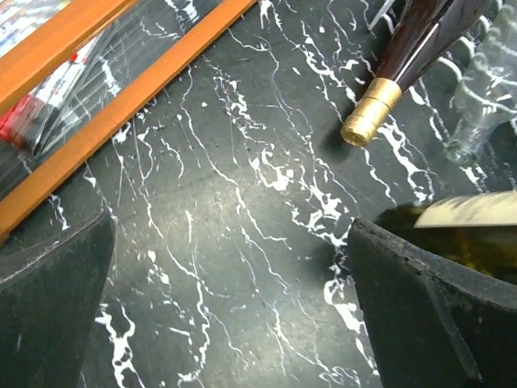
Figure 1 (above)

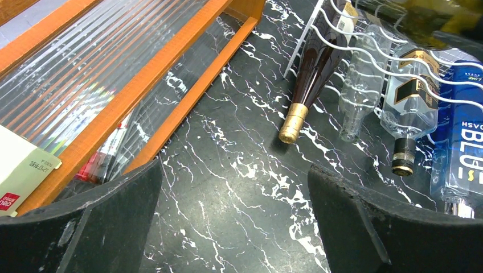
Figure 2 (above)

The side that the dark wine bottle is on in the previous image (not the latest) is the right.
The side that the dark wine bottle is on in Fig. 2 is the right.
